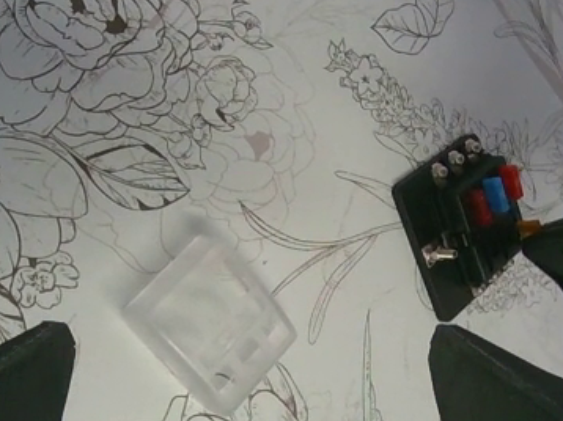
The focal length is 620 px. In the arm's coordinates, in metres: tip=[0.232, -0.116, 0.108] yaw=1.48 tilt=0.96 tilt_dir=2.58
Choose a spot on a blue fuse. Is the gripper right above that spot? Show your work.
Blue fuse: at (496, 195)
Where the gripper would land: (94, 295)
Gap right in the picture ≈ 0.206 m
Gap up in the picture ≈ 0.043 m
Picture right, in the arm's axes = (cos(yaw), sin(yaw)) = (cos(1.48), sin(1.48)) = (0.091, 0.996)
Picture up, in the arm's axes = (-sin(yaw), cos(yaw)) = (-0.996, 0.091)
Move = gap right * picture right + gap up * picture up = 0.206 * (0.091, 0.996) + 0.043 * (-0.996, 0.091) = (-0.024, 0.209) m
Goal = tip + move = (0.232, -0.116) + (-0.024, 0.209) = (0.208, 0.093) m
Distance to move = sqrt((-0.024)^2 + 0.209^2) = 0.210 m
Lined up (within 0.02 m)? 0.210 >= 0.02, so no
